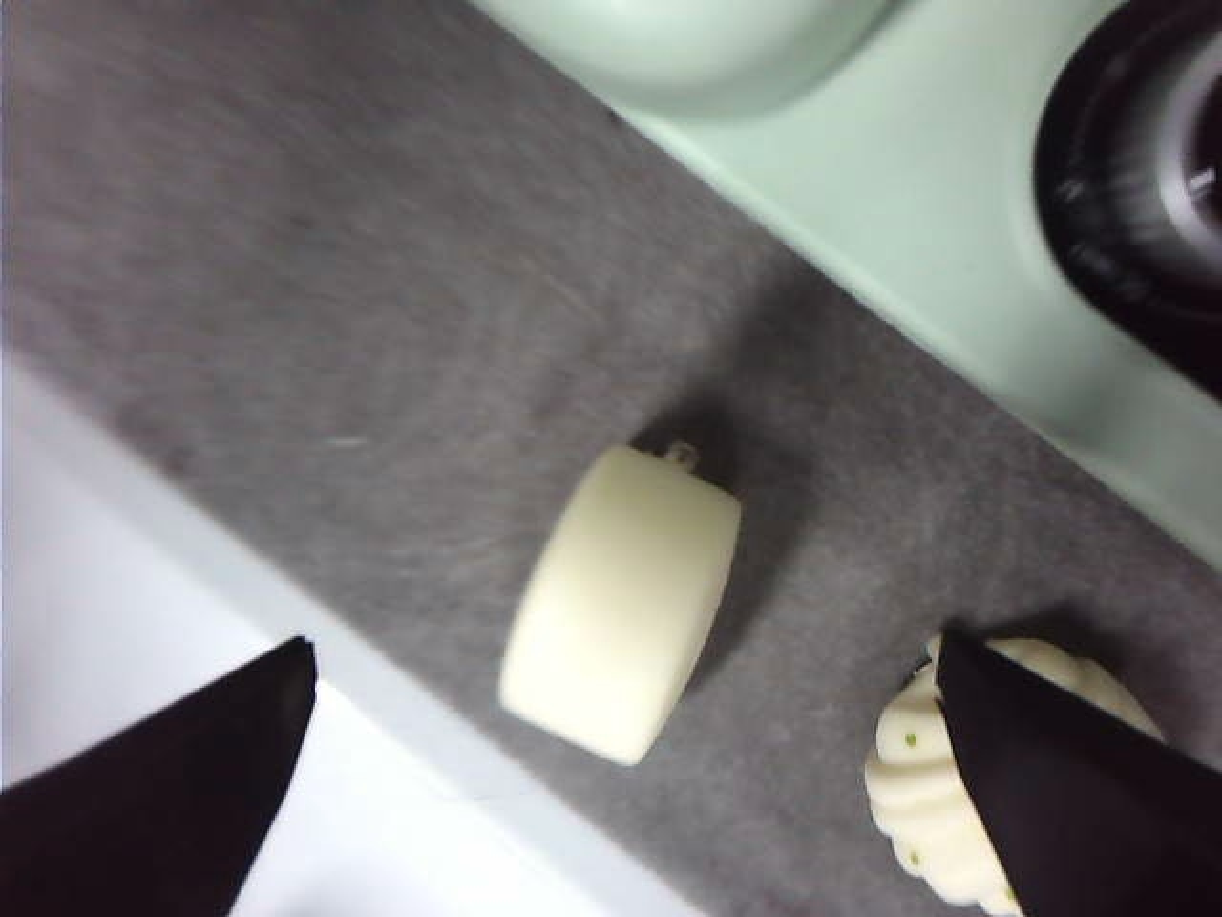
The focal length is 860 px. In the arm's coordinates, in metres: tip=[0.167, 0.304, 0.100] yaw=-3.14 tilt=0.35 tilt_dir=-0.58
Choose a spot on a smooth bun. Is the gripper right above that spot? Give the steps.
Smooth bun: pixel (625, 600)
Where the gripper would land: (692, 576)
Offset right in the picture ≈ -0.012 m
Offset up in the picture ≈ -0.004 m
Picture right, in the arm's axes = (cos(yaw), sin(yaw)) = (cos(-3.14), sin(-3.14)) = (-1.000, -0.002)
Picture up, in the arm's axes = (-sin(yaw), cos(yaw)) = (0.002, -1.000)
Move = offset right · picture right + offset up · picture up = -0.012 · (-1.000, -0.002) + (-0.004) · (0.002, -1.000) = (0.012, 0.004) m
New position = tip + move = (0.167, 0.304) + (0.012, 0.004) = (0.179, 0.308) m
Distance to move = √(0.012² + 0.004²) = 0.013 m
Lined up (within 0.02 m)? 0.013 < 0.02, so yes
